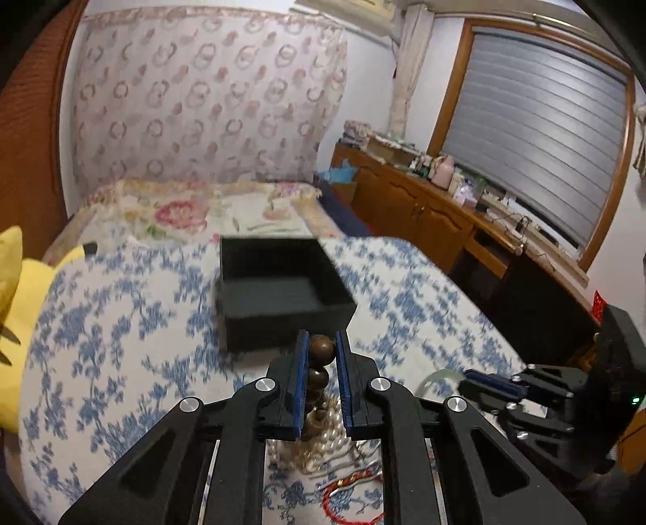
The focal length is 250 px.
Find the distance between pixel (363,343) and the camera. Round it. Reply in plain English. Pixel (363,343) has a depth from the camera of 28 cm.
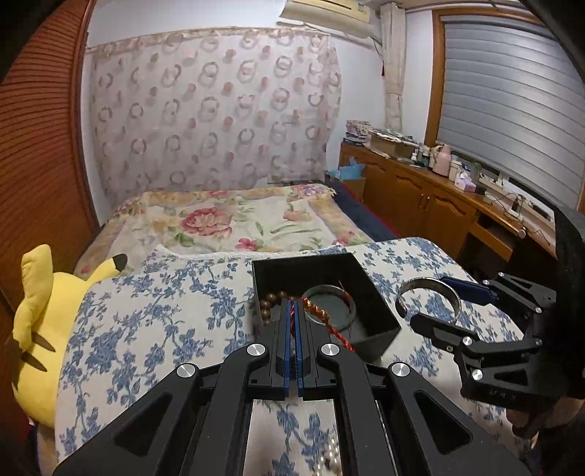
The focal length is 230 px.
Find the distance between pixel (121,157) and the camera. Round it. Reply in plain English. Pixel (121,157) has a depth from the camera of 142 cm.
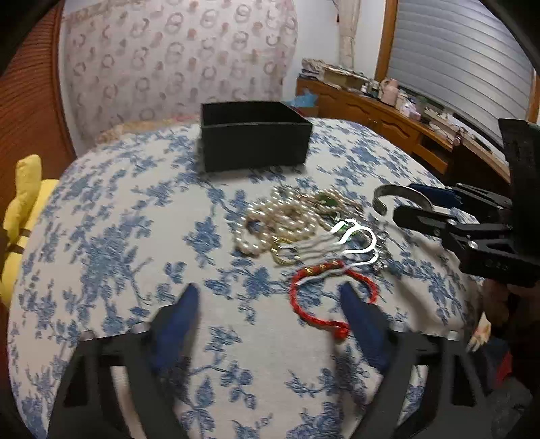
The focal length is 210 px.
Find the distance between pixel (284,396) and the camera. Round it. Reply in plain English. Pixel (284,396) has a depth from the camera of 9 cm.
